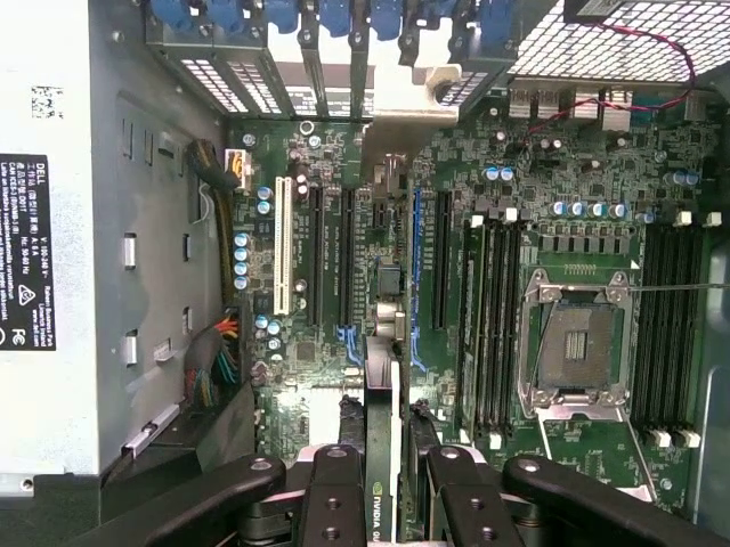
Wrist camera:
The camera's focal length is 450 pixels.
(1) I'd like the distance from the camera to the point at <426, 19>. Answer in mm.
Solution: 178 millimeters.
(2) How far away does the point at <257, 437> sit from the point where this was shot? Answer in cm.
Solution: The camera is 30.2 centimeters from the point at <257, 437>.
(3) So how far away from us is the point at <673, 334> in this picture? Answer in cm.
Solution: 30.3 centimeters or so.
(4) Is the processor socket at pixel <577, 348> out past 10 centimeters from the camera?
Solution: Yes.
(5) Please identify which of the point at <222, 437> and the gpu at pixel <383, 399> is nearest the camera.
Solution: The gpu at pixel <383, 399>, I think.
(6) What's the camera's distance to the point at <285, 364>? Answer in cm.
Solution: Looks like 29.9 centimeters.
